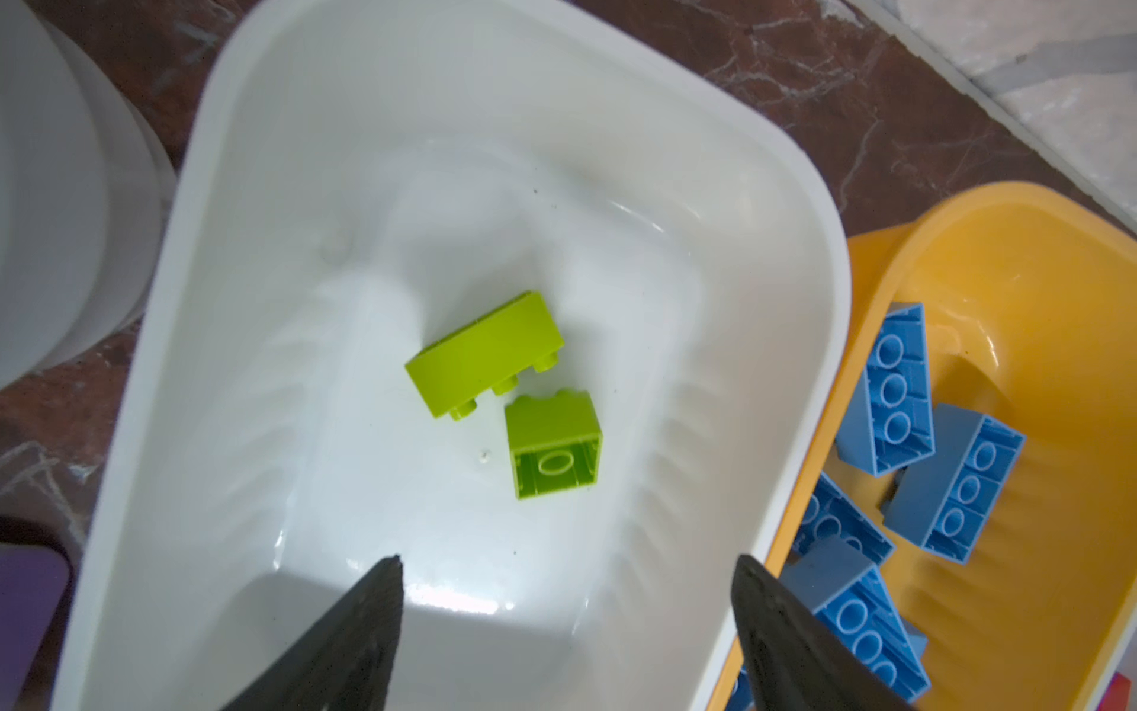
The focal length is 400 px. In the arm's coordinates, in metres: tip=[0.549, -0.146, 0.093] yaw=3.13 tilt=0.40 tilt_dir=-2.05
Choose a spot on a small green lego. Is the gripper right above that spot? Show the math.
Small green lego: pixel (554, 425)
Going straight down, the gripper lands at: (535, 484)
Offset right in the picture ≈ 0.007 m
Offset up in the picture ≈ 0.020 m
Picture right, in the arm's axes = (cos(yaw), sin(yaw)) = (cos(3.13), sin(3.13)) = (-1.000, 0.012)
Picture up, in the arm's axes = (-sin(yaw), cos(yaw)) = (-0.012, -1.000)
Move = offset right × picture right + offset up × picture up = 0.007 × (-1.000, 0.012) + 0.020 × (-0.012, -1.000) = (-0.007, -0.020) m
New position = tip + move = (0.549, -0.146) + (-0.007, -0.020) = (0.542, -0.166) m
Length of the move = √((-0.007)² + (-0.020)²) = 0.021 m
Lined up (within 0.02 m)? 0.021 ≥ 0.02, so no
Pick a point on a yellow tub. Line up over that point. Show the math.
Yellow tub: pixel (1020, 272)
Going straight down, the gripper lands at: (535, 484)
Offset right in the picture ≈ 0.187 m
Offset up in the picture ≈ 0.072 m
Picture right, in the arm's axes = (cos(yaw), sin(yaw)) = (cos(3.13), sin(3.13)) = (-1.000, 0.012)
Picture up, in the arm's axes = (-sin(yaw), cos(yaw)) = (-0.012, -1.000)
Move = offset right × picture right + offset up × picture up = 0.187 × (-1.000, 0.012) + 0.072 × (-0.012, -1.000) = (-0.188, -0.070) m
New position = tip + move = (0.549, -0.146) + (-0.188, -0.070) = (0.361, -0.216) m
Length of the move = √((-0.188)² + (-0.070)²) = 0.201 m
Lined up before moving (within 0.02 m)? 0.201 ≥ 0.02, so no
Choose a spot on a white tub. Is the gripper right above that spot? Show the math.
White tub: pixel (440, 156)
Going straight down, the gripper lands at: (535, 484)
Offset right in the picture ≈ -0.031 m
Offset up in the picture ≈ 0.110 m
Picture right, in the arm's axes = (cos(yaw), sin(yaw)) = (cos(3.13), sin(3.13)) = (-1.000, 0.012)
Picture up, in the arm's axes = (-sin(yaw), cos(yaw)) = (-0.012, -1.000)
Move = offset right × picture right + offset up × picture up = -0.031 × (-1.000, 0.012) + 0.110 × (-0.012, -1.000) = (0.030, -0.110) m
New position = tip + move = (0.549, -0.146) + (0.030, -0.110) = (0.579, -0.256) m
Length of the move = √(0.030² + (-0.110)²) = 0.114 m
Lined up (within 0.02 m)? 0.114 ≥ 0.02, so no
